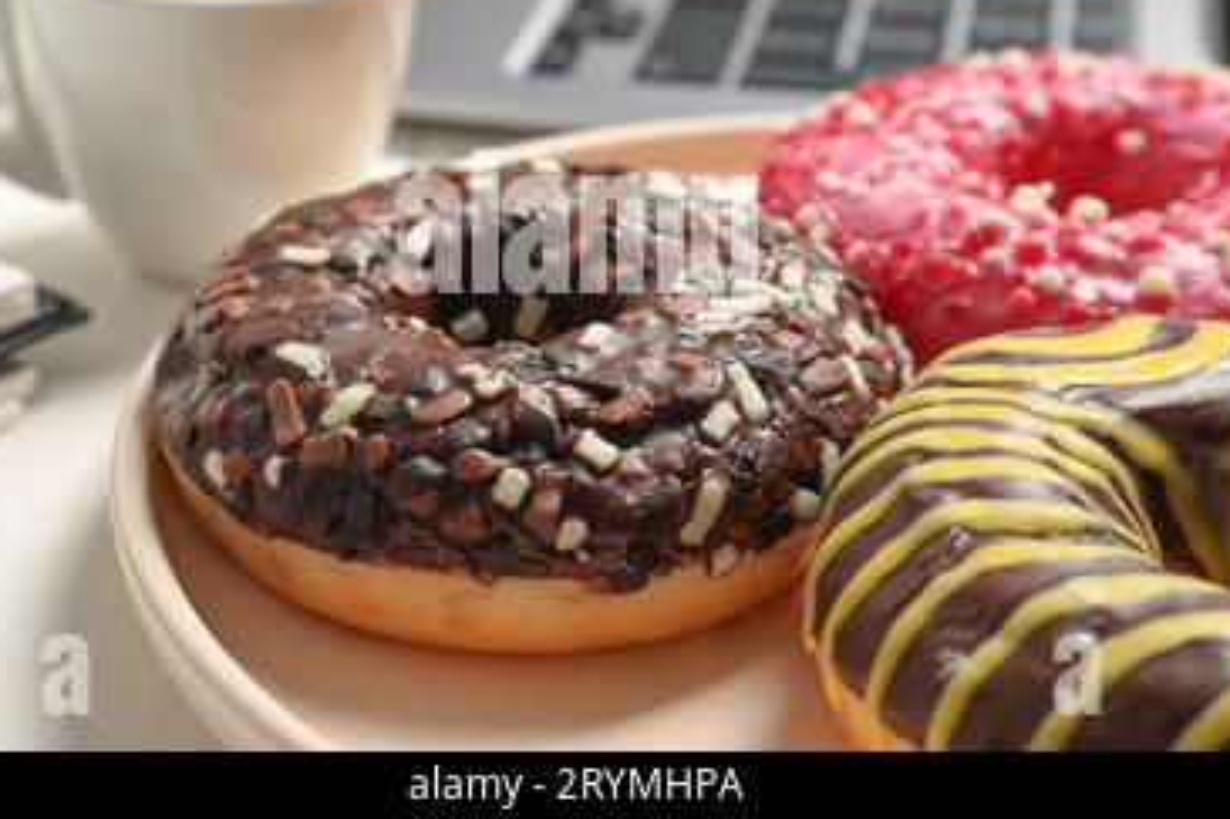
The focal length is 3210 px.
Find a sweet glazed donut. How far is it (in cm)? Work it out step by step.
Pixel: (520, 422)
Opposite edges: (156, 422), (898, 389)
Span in the image = √((898 − 156)² + (422 − 389)²) = 743 px
Real span ≈ 9.3 cm
Distance = focal length × real span ÷ span in the image = 3210 × 9.3 ÷ 743 = 40.2 cm
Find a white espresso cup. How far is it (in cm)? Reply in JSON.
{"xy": [173, 79], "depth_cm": 48.0}
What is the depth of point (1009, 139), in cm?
47.6
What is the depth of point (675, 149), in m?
0.51
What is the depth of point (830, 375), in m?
0.42
